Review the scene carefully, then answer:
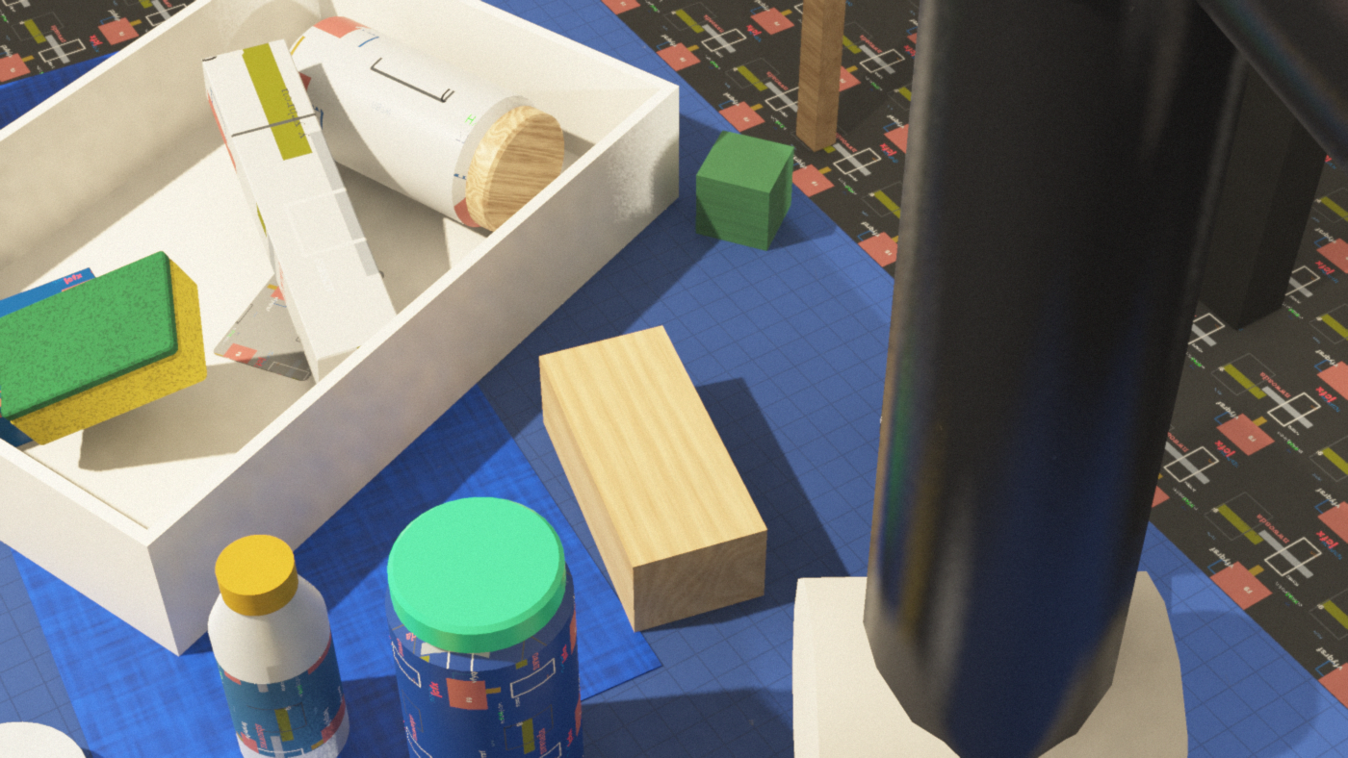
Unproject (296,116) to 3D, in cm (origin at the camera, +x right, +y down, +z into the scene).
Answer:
(-19.2, -13.3, 101.4)

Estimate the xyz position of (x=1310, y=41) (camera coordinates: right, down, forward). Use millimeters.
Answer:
(123, -65, 386)

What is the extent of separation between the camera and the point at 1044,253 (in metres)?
0.472

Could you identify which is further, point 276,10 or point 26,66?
point 26,66

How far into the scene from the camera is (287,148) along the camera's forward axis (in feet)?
3.294

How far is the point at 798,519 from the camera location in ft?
3.054

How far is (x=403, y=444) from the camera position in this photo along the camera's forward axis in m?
0.959

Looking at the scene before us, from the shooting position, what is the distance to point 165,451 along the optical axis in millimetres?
956

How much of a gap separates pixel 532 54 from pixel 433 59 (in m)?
0.056

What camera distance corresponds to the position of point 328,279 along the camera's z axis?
971 millimetres

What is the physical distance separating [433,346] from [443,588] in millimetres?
245

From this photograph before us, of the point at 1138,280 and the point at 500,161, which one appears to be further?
the point at 500,161

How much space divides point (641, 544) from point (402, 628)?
0.159m

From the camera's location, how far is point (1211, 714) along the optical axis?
854mm

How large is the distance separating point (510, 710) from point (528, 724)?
0.014m

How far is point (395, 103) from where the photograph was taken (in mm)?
1037
